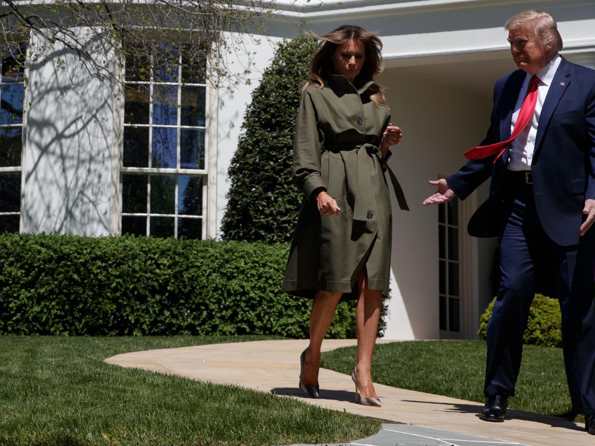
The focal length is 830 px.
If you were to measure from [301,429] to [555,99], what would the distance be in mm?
1946

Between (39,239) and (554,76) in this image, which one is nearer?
(554,76)

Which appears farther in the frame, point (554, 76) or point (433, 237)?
point (433, 237)

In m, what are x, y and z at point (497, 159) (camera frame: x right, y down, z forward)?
(0.97, -0.31, 4.03)

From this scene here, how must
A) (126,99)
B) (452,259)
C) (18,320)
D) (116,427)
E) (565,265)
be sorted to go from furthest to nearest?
1. (452,259)
2. (126,99)
3. (18,320)
4. (565,265)
5. (116,427)

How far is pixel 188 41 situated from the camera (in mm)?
10698

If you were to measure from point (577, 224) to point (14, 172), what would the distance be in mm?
9014

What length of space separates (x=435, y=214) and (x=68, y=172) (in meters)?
5.44

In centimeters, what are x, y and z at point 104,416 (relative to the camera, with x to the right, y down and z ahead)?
(-77, 77, 332)

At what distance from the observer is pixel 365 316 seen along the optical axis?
4.24 m

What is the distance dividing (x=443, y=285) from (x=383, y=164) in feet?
29.4

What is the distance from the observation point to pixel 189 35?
1027 centimetres

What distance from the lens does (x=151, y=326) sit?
970cm

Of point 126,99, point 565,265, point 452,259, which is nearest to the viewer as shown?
point 565,265

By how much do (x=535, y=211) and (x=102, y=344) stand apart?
4.77 metres

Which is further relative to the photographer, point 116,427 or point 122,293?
point 122,293

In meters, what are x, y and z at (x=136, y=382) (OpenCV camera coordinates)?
(-0.87, 0.86, 4.50)

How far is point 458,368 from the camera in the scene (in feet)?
21.4

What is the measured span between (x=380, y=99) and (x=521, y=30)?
0.84 m

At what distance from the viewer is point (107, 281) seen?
31.1 feet

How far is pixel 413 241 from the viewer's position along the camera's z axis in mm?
12331

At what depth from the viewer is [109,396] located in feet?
13.0

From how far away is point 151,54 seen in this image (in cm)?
992
